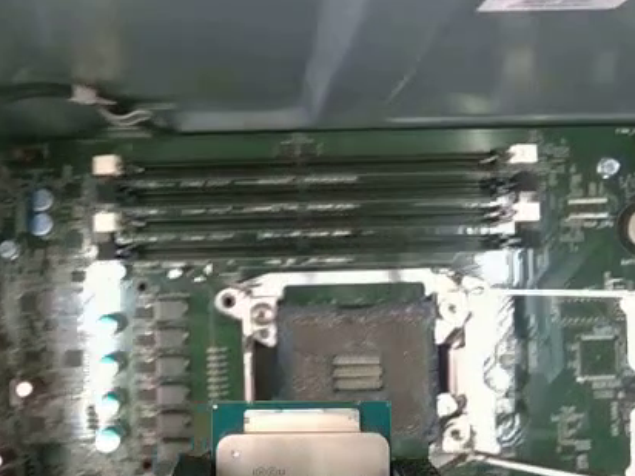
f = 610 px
camera to the spot at pixel x=178, y=17 distance pls
Reply in plain English.

Its depth is about 130mm.

Say the depth of the socket located at x=355, y=356. Reply in plain English.

229mm or so.

how about the glossy green motherboard located at x=37, y=318, is it farther than 300mm from the camera
Write 1 for yes and 0 for no.

0

